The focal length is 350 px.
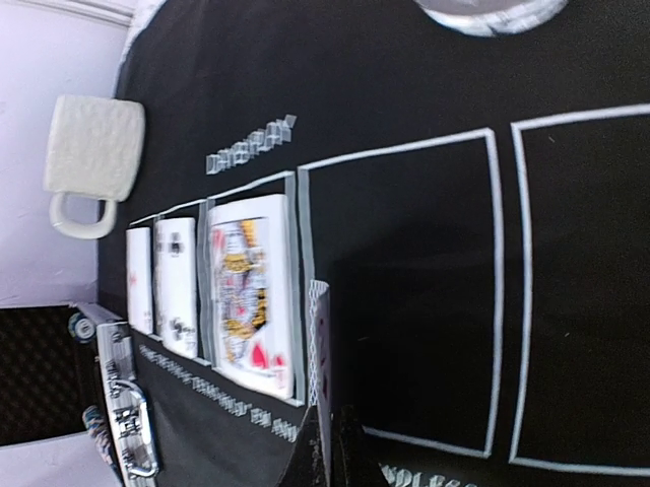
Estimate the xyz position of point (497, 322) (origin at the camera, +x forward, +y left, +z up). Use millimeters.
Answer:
(83, -45, -22)

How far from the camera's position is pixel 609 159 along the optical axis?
6.4 centimetres

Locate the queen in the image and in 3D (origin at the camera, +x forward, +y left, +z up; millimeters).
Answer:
(249, 304), at (147, 34, -28)

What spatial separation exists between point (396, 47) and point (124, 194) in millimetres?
276

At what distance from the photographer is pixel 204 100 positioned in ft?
0.634

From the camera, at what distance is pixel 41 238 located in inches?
15.22

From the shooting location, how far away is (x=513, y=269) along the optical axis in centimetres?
8.1

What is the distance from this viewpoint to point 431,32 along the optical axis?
9.6cm

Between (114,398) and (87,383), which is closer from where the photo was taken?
(114,398)

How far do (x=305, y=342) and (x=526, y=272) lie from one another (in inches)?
3.30

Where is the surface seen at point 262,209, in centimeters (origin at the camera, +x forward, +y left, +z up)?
(14.5, 2.7, 1.3)

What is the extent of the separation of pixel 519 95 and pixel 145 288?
0.887 ft

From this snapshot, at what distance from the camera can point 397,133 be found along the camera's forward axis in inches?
4.15

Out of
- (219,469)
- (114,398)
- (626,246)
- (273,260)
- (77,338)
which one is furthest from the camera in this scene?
(77,338)

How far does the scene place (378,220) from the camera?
0.359 ft

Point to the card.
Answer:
[322, 355]

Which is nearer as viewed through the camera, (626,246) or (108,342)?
(626,246)

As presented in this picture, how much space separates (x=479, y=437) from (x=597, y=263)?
0.058 meters

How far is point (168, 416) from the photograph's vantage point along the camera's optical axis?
0.753 ft
